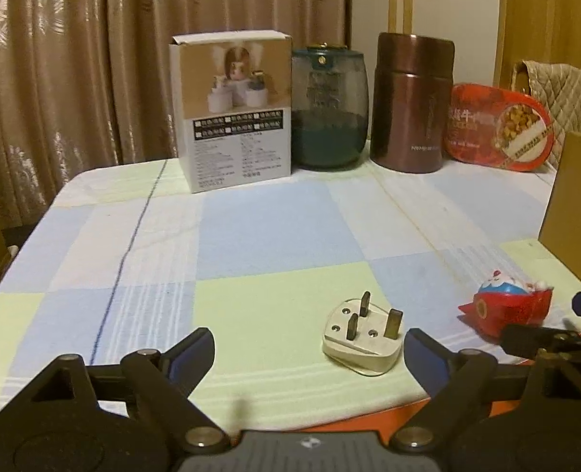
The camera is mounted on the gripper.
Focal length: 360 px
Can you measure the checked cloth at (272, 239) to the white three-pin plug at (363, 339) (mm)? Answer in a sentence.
As the crow flies, the checked cloth at (272, 239) to the white three-pin plug at (363, 339) is 156 millimeters.

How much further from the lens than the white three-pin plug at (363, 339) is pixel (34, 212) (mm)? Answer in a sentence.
The camera's distance to pixel (34, 212) is greater than its distance to the white three-pin plug at (363, 339) by 1066 millimeters.

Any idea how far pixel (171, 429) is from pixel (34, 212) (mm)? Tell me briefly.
The distance separating pixel (171, 429) and pixel (34, 212) is roughly 1640 millimeters.

